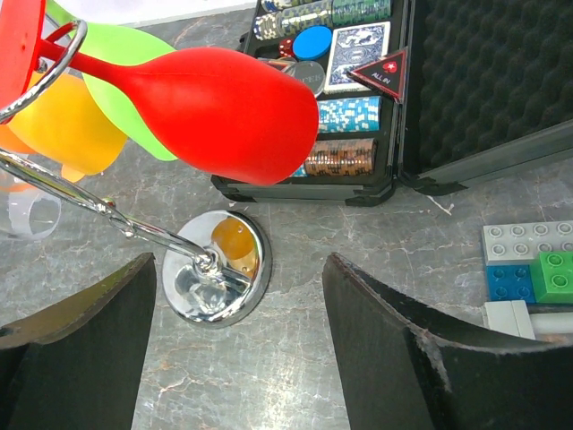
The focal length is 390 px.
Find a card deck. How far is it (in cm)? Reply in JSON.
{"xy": [354, 44], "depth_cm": 44.8}
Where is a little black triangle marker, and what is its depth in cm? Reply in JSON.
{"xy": [378, 74], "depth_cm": 41.1}
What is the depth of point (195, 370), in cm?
44.4
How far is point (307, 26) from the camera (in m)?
0.492
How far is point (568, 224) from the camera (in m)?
0.311
